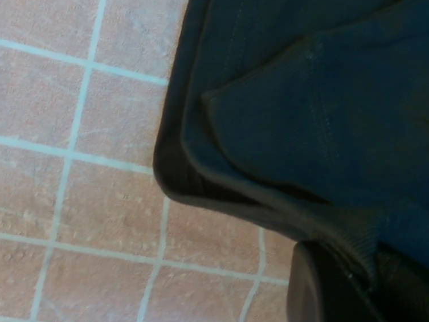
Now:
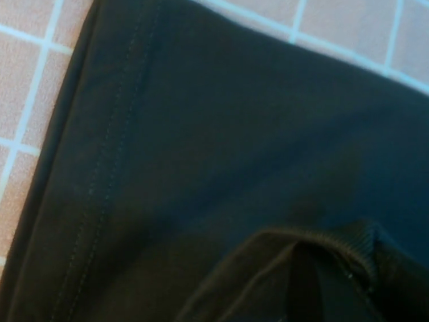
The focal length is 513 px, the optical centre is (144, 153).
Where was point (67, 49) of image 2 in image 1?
out of view
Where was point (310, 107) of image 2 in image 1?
out of view
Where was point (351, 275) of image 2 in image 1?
on the gripper
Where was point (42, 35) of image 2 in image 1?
out of view
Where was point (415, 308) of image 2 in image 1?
on the gripper
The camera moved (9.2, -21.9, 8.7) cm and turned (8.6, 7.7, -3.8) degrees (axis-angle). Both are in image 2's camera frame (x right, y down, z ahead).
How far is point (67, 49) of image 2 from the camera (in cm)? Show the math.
In image 1: out of view, so can't triangulate
Depth by eye: about 19.6 cm
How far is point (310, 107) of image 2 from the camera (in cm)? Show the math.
In image 1: out of view, so can't triangulate
Depth by eye: about 23.0 cm
